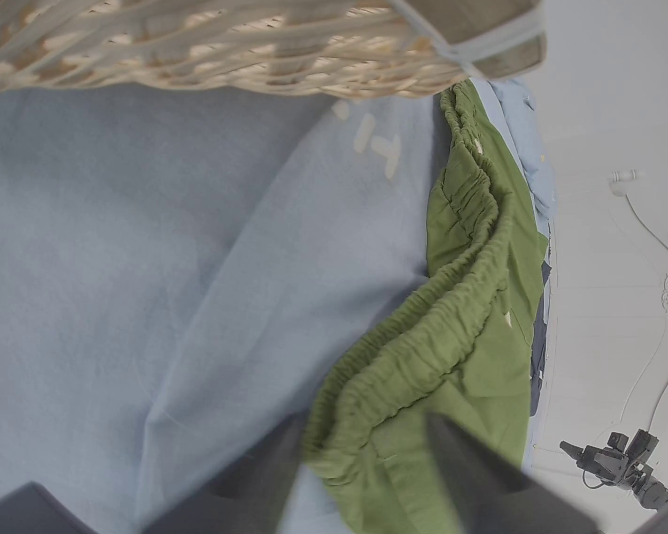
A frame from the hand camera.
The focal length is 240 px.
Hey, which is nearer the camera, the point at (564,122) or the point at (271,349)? the point at (271,349)
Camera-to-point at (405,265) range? 12.7 centimeters
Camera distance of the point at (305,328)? 8.6 centimeters
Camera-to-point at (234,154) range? 7.4 centimeters
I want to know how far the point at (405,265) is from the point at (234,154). 9.5 centimeters
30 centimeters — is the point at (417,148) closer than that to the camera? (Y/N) Y
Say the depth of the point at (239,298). 7.3 centimeters
